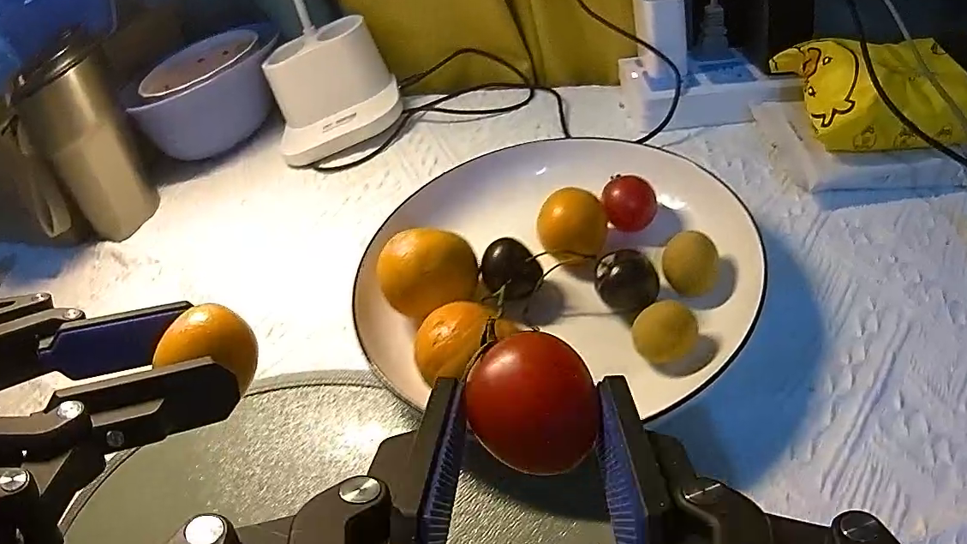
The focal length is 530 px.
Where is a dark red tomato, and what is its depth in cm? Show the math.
Location: (533, 409)
Edges: (484, 353), (586, 455)
Apparent span = sqrt((586 - 484)**2 + (455 - 353)**2) = 144 px
Physical span ~ 3.2 cm
Distance = focal length * physical span / apparent span = 530 * 3.2 / 144 = 11.8 cm
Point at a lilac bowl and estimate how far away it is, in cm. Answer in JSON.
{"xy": [209, 116], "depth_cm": 36.0}
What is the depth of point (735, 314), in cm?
19.8
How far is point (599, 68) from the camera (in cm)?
39.3
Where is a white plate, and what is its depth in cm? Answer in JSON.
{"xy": [490, 197], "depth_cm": 28.2}
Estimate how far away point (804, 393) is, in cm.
18.3
